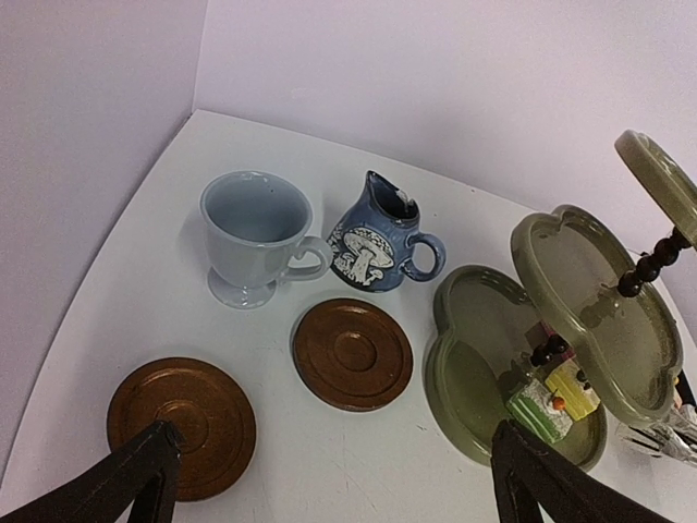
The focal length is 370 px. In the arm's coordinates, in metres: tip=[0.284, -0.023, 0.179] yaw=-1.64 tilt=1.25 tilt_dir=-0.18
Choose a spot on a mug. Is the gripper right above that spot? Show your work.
Mug: pixel (257, 215)
Spot straight below the gripper: (255, 506)
Gap right in the image ≈ -0.037 m
Gap up in the image ≈ 0.226 m
Image right, in the arm's axes = (cos(yaw), sin(yaw)) = (cos(-1.64), sin(-1.64)) = (-0.069, -0.998)
Image up, in the arm's axes = (-sin(yaw), cos(yaw)) = (0.998, -0.069)
Move = gap right * image right + gap up * image up = -0.037 * (-0.069, -0.998) + 0.226 * (0.998, -0.069) = (0.228, 0.021) m
Target = tip + move = (0.284, -0.023) + (0.228, 0.021) = (0.512, -0.002) m
Length of the move = sqrt(0.228^2 + 0.021^2) = 0.229 m
Lined up (within 0.02 m)? 0.229 >= 0.02, so no
